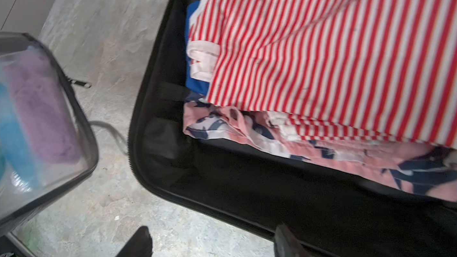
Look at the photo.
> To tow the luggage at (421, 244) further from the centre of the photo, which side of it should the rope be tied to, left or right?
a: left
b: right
b: right
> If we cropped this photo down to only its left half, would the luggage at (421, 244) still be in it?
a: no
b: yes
a: no
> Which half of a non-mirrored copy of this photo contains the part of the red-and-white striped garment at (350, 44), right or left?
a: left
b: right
b: right
